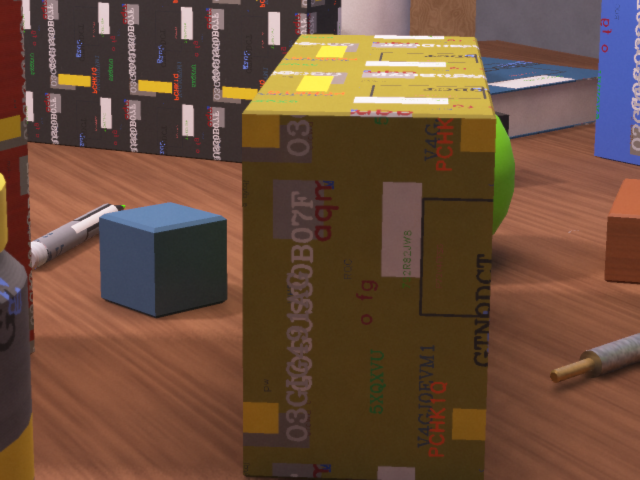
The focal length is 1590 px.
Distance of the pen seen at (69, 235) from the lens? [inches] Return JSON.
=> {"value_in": 24.7}
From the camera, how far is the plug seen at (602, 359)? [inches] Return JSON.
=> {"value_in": 18.9}
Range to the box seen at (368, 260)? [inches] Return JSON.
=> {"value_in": 15.3}
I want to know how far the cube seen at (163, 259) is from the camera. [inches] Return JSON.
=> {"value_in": 21.2}
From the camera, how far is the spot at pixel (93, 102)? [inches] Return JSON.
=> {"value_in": 33.4}
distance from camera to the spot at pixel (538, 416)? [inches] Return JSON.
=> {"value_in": 17.7}
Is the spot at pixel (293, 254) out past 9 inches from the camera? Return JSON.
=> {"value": true}
